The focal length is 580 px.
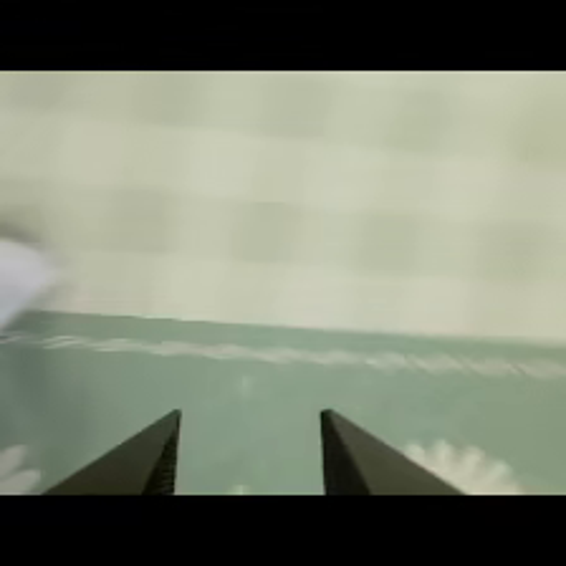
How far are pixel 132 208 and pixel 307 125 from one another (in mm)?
125

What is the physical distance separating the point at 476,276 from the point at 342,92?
0.150 meters

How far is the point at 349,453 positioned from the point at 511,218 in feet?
0.944

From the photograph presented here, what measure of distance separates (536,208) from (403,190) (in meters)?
0.090

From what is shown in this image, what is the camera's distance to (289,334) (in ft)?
1.271

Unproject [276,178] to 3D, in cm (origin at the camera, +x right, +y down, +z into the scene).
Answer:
(2.0, -8.9, 37.8)

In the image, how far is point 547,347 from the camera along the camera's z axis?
0.394 metres

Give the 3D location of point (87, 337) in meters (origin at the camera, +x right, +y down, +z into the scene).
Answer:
(-0.105, 0.015, 0.384)

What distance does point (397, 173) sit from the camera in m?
0.379

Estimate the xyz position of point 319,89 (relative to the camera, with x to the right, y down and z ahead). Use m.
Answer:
(0.047, -0.144, 0.371)

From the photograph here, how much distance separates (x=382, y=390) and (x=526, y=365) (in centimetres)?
10.0

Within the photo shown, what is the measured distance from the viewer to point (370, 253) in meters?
0.385

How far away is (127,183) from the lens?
37.6 centimetres

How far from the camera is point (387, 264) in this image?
0.386 metres

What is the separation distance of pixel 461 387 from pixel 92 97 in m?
0.309

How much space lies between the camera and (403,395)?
0.393 meters

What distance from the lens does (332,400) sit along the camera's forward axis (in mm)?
391

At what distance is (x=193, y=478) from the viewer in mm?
393
